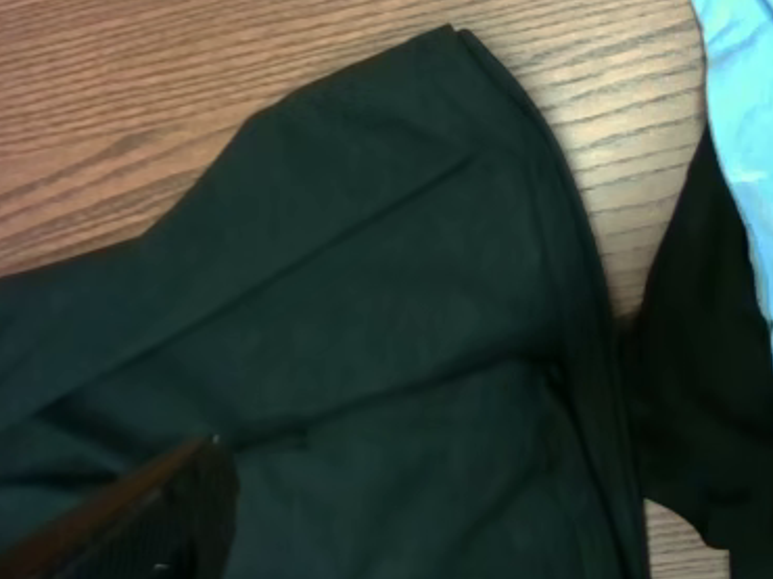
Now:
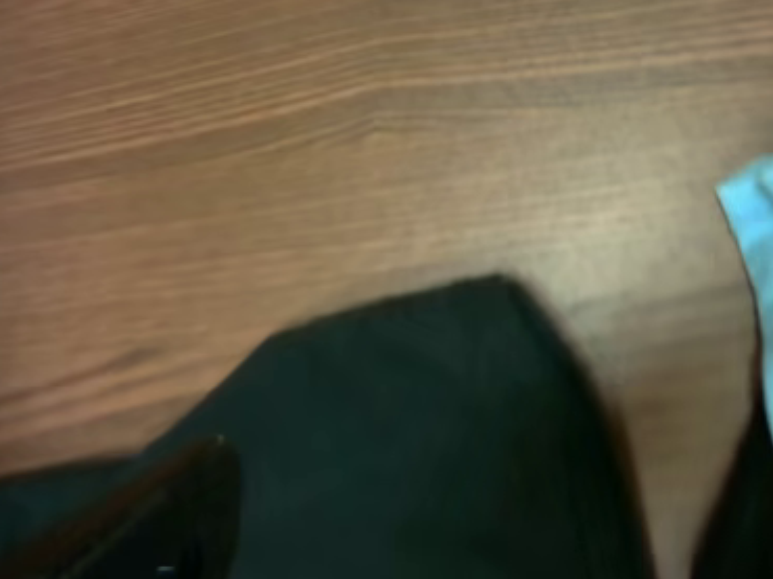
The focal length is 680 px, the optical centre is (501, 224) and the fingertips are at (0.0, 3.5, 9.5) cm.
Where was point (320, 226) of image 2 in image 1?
[288, 2]
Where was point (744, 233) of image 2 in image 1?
out of view
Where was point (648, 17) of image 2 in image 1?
out of view
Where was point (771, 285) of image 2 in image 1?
[715, 14]
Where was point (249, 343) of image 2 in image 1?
[235, 120]
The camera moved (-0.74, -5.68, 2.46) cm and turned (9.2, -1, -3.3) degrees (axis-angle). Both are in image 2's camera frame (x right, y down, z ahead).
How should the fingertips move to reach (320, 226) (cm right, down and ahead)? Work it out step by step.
Match in image 1: (288, 2)
Lens distortion: small
With the camera's turn undone = (288, 2) rotated by (-9.2, 1, 3.3) degrees = (318, 108)
Parallax in y = 108 - 226 = -118 px
Pixels from centre = 108 - 224 = -116 px
Depth = (focal length * move down - pixels from centre * move ahead) / parallax = (680 * (-5.68) - (-116) * 2.46) / (-118) = (-3862.4 - (-285.36)) / (-118) = -3577.04 / (-118) = 30.3 cm
Right of the camera = (x - centre x) * depth / focal length = (320 - 501) * 30.3 / 680 = -8.1 cm
Down from the camera = (y - centre y) * depth / focal length = (226 - 224) * 30.3 / 680 = 0.1 cm
Offset = (right, down, depth) - fingertips = (-8.1, 0.1, 30.3) - (0.0, 3.5, 9.5) = (-8.1, -3.4, 20.8) cm
Would closing now pinch that exact spot? no
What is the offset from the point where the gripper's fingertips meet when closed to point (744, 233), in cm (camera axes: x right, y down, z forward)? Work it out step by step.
Match in image 1: out of view, so can't triangulate
Depth by eye ~ 26.2 cm
Right of the camera = (x - centre x) * depth / focal length = (744 - 501) * 26.2 / 680 = 9.4 cm
Down from the camera = (y - centre y) * depth / focal length = (233 - 224) * 26.2 / 680 = 0.3 cm
Offset = (right, down, depth) - fingertips = (9.4, 0.3, 26.2) - (0.0, 3.5, 9.5) = (9.4, -3.2, 16.7) cm
Would closing now pinch that exact spot? no
